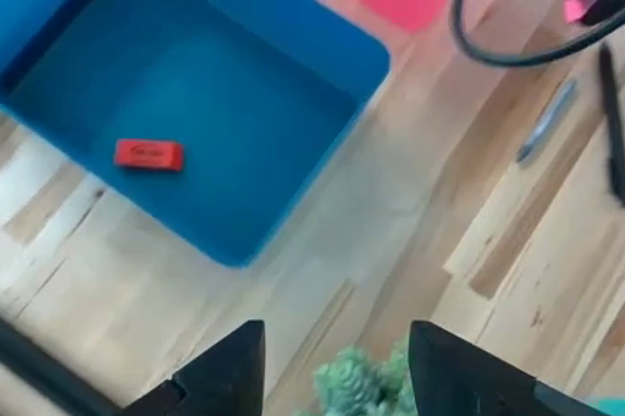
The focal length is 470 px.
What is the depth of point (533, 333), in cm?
35.6
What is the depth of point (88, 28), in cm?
37.6
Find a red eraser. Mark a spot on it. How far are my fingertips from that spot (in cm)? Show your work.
Where the fingertips would meet: at (346, 344), depth ≈ 11.0 cm
Red eraser: at (141, 153), depth ≈ 35.5 cm
Forward = object depth - fingertip depth = 35.5 - 11.0 = 24.5 cm
Right of the fingertips ≈ -13.3 cm
Down from the fingertips ≈ -10.3 cm
Straight-line distance = √(forward² + right² + down²) = √(24.5² + (-13.3)² + (-10.3)²) = 29.7 cm
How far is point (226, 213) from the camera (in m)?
0.36
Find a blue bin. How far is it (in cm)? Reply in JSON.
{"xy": [244, 78], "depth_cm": 37.7}
